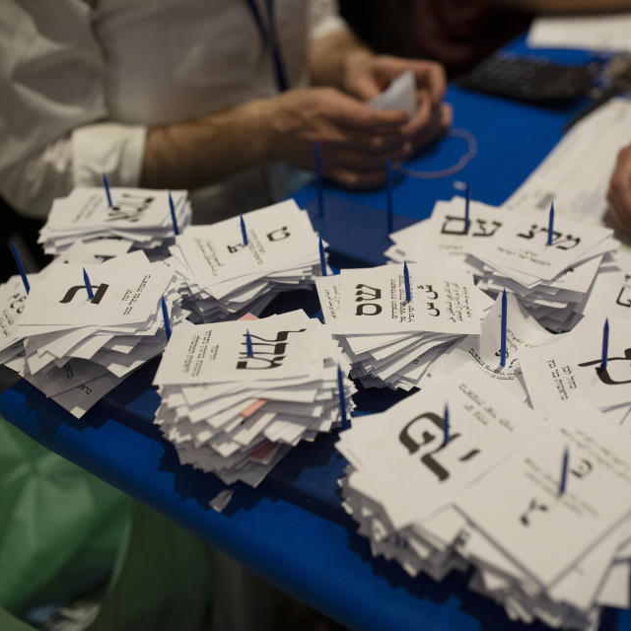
The shirt cuff seen at 107,154 sits 87.2 cm from the camera.
The distance separating the shirt cuff seen at 107,154 and the pile of paper slips seen at 77,325 is roughly 30.4 cm.
The range from the camera to the point at 339,321 is 62.6 cm.
The estimated distance from the point at 98,147 to the point at 192,496 is 43.8 cm.
In the real scene, the point at 339,321 and the point at 564,22 are separated by 80.8 cm, point to point.
